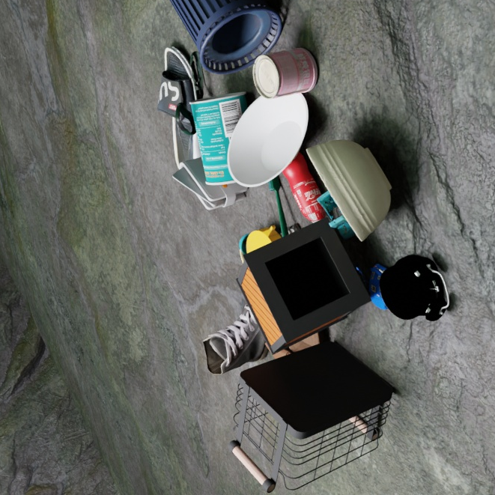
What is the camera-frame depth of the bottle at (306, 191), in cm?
110.7
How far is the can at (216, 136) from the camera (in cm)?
120.4
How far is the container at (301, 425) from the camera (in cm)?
111.8
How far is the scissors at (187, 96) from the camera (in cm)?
123.4
